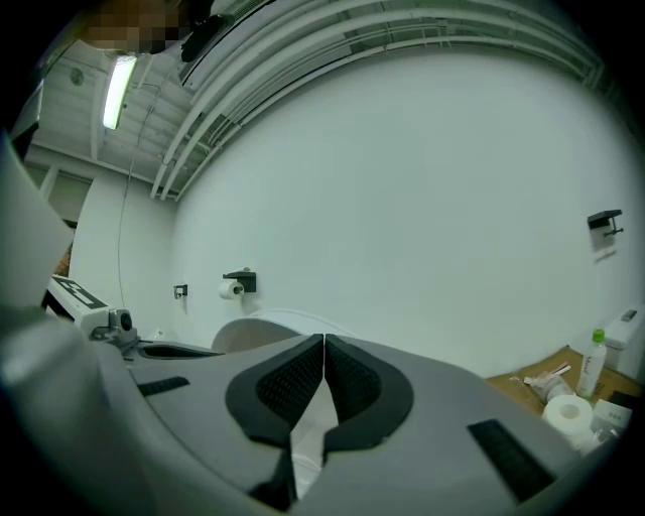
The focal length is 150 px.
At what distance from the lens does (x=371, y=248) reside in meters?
0.488

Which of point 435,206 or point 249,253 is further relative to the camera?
point 249,253

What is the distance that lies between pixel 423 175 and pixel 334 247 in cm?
40.9

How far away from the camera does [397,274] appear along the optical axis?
0.441m

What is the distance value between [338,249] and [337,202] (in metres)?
0.188

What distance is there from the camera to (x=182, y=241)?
1.413m

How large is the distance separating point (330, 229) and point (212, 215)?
3.600 feet

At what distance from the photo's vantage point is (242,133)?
1114mm

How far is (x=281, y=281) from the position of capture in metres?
0.638

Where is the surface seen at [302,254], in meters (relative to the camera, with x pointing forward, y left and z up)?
(0.605, 0.085, 0.021)

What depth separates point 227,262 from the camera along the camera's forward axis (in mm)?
856

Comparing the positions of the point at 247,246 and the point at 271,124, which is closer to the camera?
the point at 247,246

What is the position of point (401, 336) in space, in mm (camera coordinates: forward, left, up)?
(409, -237, -234)

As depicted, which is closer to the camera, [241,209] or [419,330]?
[419,330]

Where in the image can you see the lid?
(247, 333)

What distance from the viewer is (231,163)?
106.5 cm

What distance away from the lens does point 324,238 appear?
57.1 cm

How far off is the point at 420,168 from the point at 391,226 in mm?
245
